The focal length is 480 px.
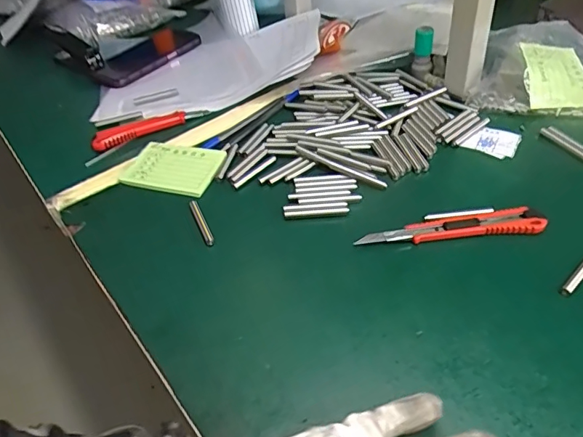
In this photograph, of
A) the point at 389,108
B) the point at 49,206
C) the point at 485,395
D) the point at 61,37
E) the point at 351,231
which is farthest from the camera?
the point at 61,37

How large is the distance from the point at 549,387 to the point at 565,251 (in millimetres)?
121

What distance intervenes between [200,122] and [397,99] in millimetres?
240

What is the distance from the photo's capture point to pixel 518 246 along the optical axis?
0.387 metres

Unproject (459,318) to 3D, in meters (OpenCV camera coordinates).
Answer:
(0.121, 0.072, 0.344)

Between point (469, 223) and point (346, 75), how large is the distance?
0.287 metres

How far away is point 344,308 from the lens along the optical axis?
363mm

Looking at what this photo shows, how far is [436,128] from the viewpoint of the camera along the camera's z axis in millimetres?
516

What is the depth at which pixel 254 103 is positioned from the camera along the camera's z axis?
59.7 cm

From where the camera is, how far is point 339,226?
42.8 centimetres

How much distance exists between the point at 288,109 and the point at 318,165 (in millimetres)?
116

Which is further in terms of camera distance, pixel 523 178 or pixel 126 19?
pixel 126 19

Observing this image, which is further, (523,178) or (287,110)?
(287,110)

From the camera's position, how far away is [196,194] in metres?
0.478

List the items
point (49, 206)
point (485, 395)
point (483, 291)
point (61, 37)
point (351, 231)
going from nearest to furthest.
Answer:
point (485, 395) < point (483, 291) < point (351, 231) < point (49, 206) < point (61, 37)

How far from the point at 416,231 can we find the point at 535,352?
129 millimetres

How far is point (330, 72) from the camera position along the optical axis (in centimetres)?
62.3

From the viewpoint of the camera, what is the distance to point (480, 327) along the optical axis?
0.337 meters

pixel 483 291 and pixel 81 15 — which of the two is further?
pixel 81 15

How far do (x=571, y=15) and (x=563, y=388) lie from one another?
55.9 centimetres

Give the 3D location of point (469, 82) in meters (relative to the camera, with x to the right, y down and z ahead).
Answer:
(0.206, -0.157, 0.552)

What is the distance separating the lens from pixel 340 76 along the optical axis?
613mm

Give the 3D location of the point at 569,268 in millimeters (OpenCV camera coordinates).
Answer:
(213, 38, 366)
